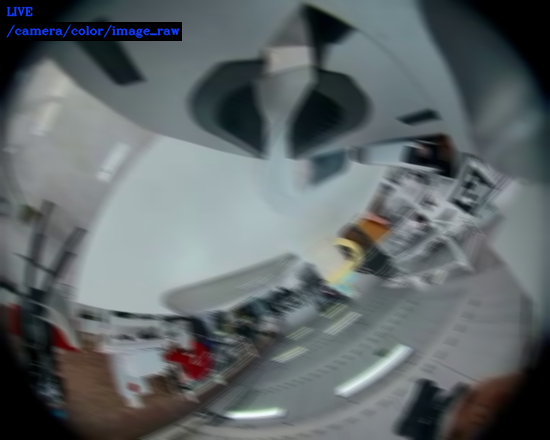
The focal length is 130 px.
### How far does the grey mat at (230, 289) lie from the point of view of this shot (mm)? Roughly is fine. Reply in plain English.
315 millimeters or so.

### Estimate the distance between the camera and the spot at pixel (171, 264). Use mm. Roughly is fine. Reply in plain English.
153 millimeters, roughly.

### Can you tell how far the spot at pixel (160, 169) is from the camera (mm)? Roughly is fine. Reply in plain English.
It's roughly 80 millimeters from the lens.

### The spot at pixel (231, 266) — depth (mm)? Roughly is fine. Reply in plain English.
Somewhere near 241 millimeters.

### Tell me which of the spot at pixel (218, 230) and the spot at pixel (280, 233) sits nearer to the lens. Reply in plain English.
Should be the spot at pixel (218, 230).

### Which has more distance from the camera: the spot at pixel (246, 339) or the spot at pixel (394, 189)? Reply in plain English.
My answer is the spot at pixel (246, 339).

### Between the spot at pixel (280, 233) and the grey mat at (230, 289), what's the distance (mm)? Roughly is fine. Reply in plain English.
Straight line: 218 millimeters.

